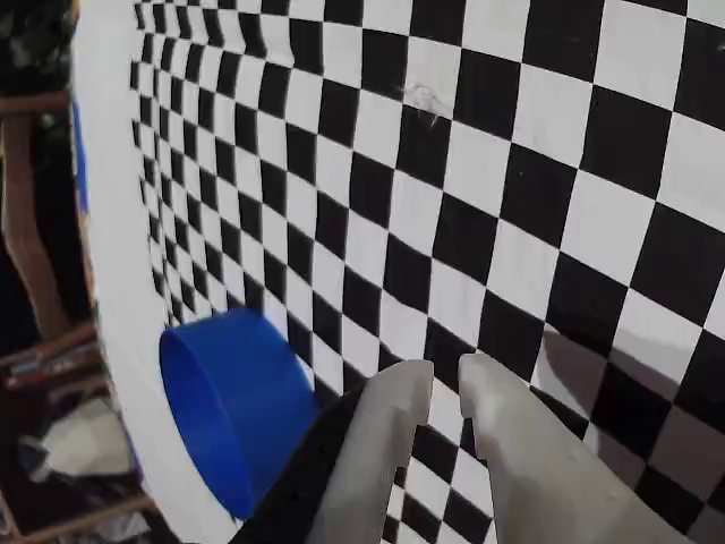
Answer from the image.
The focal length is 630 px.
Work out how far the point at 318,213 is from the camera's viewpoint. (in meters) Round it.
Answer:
0.22 meters.
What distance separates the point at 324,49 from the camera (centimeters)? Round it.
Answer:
19 centimeters.
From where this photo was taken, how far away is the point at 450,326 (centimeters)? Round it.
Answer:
18 centimeters.
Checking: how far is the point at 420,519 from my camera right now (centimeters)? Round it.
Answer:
22 centimeters.
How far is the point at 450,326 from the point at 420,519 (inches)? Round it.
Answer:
4 inches.
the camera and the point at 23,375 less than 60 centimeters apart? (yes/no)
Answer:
No.
